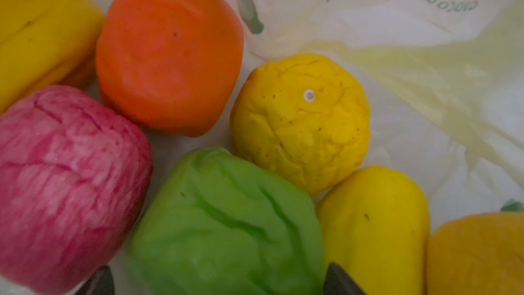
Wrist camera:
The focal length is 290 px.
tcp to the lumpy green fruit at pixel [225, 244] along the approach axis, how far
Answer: 0.8 cm.
